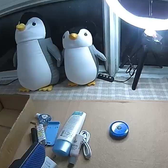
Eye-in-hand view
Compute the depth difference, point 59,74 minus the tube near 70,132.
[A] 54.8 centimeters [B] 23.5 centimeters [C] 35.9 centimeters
B

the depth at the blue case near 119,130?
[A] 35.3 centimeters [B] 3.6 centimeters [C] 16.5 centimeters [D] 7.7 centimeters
A

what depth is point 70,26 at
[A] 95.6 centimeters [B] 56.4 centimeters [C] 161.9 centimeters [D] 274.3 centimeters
B

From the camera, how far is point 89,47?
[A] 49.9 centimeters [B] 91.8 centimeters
A

